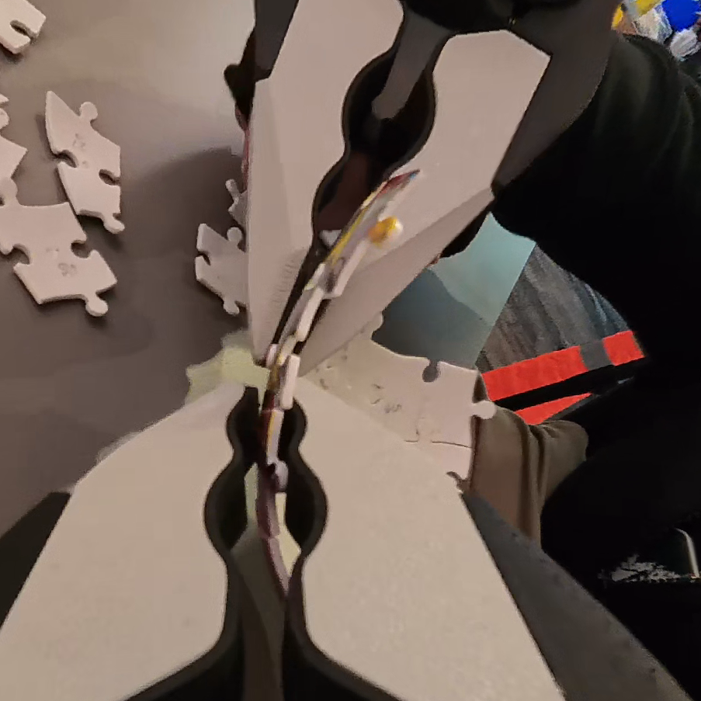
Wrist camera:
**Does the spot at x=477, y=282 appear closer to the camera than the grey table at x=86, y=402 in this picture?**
No.

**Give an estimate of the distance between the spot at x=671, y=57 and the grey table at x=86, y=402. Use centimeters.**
~30.9 centimeters.

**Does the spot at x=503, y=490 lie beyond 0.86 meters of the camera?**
No.

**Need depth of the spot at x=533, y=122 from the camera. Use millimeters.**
~170 millimeters.

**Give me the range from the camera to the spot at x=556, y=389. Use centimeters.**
~111.9 centimeters.

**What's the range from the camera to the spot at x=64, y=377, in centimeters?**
~15.3 centimeters.

